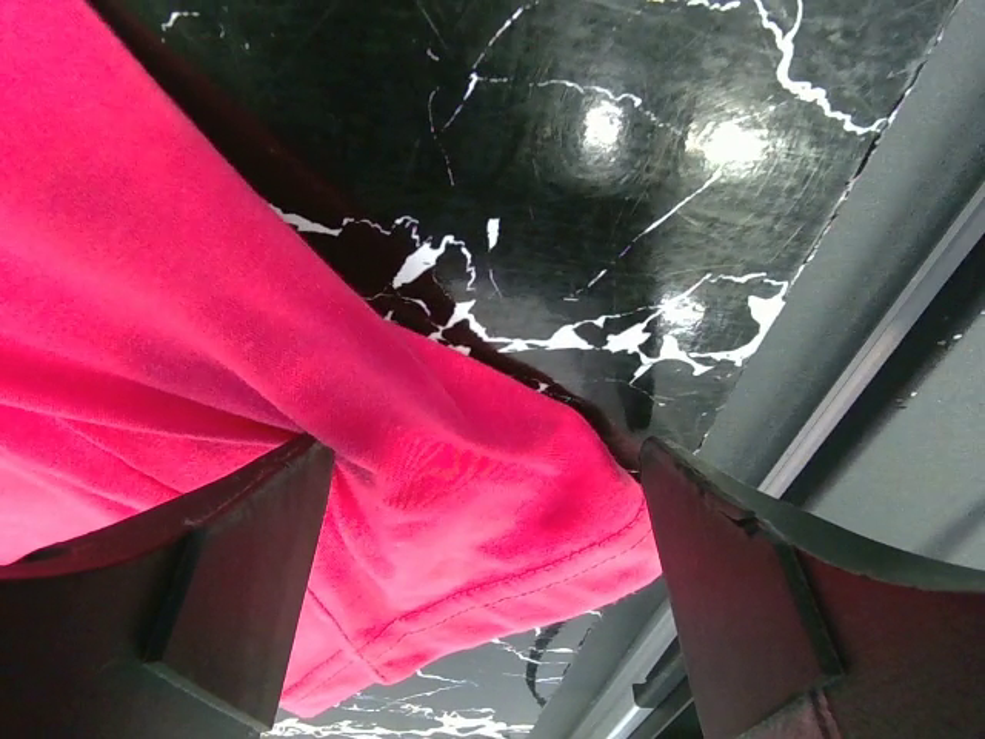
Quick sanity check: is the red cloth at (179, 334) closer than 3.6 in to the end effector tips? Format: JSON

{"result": true}

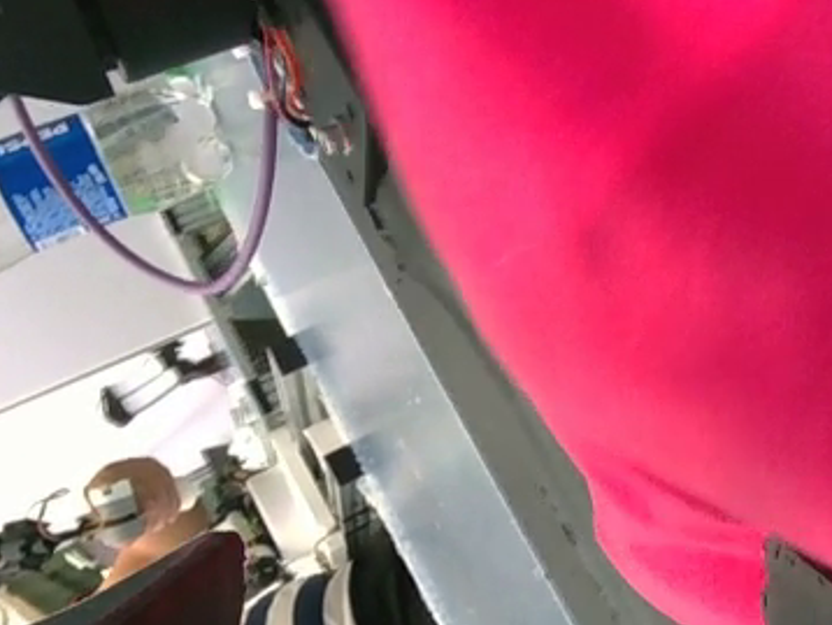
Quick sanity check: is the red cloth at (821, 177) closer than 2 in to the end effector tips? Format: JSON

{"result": false}

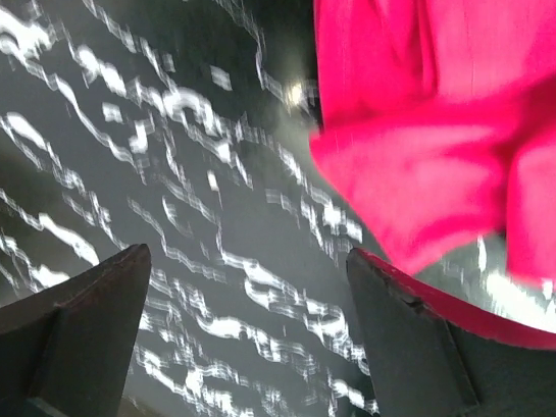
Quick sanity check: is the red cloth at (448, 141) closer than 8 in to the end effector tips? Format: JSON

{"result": true}

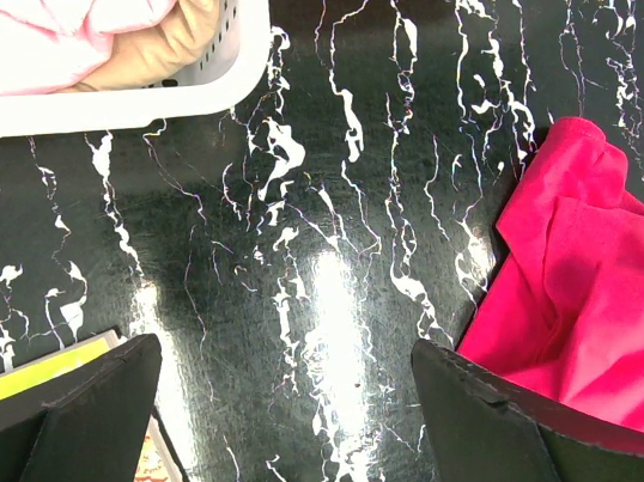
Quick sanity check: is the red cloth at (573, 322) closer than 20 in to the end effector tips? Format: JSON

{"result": true}

